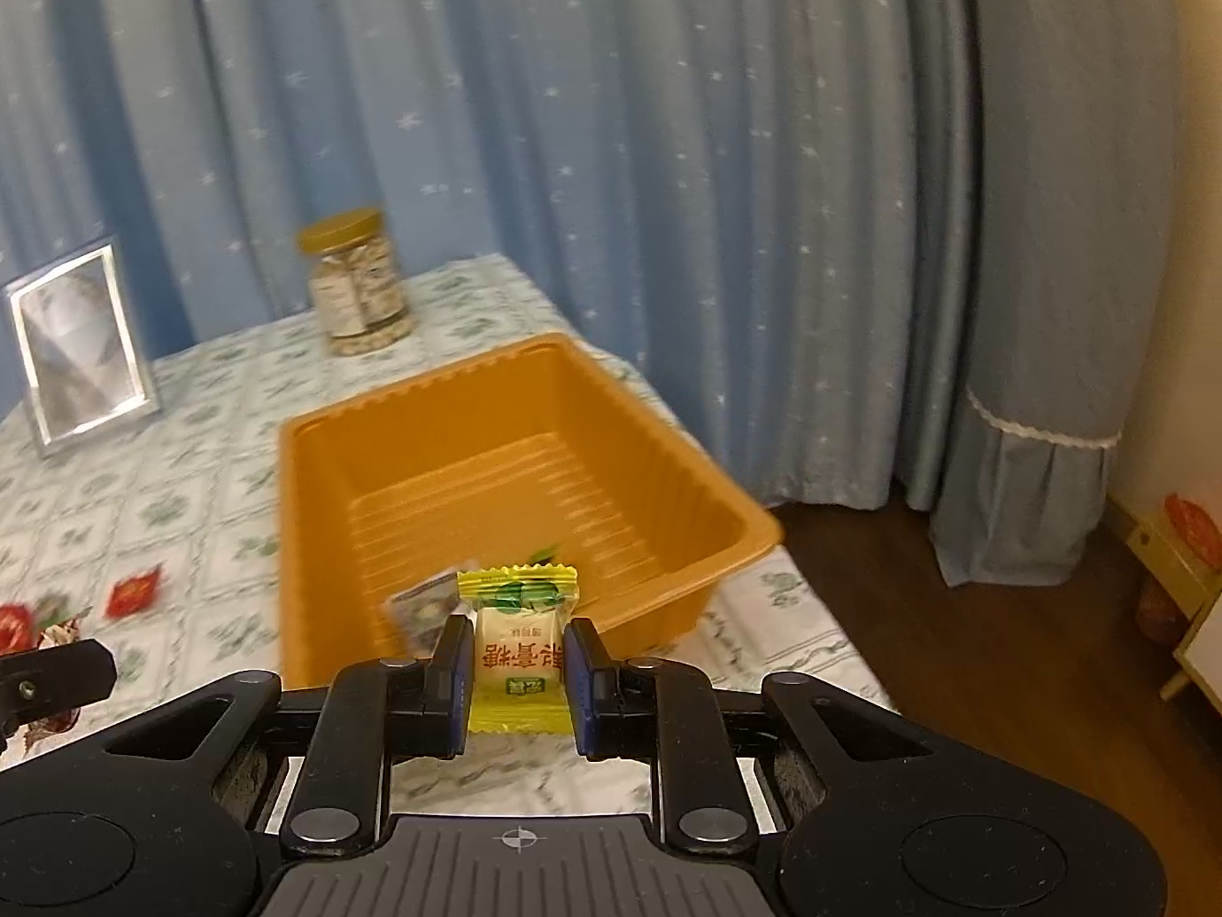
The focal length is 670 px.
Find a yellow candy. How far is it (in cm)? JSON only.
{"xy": [518, 642], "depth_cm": 13.7}
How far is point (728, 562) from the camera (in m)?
0.26
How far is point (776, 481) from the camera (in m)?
1.43
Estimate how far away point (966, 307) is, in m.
1.04
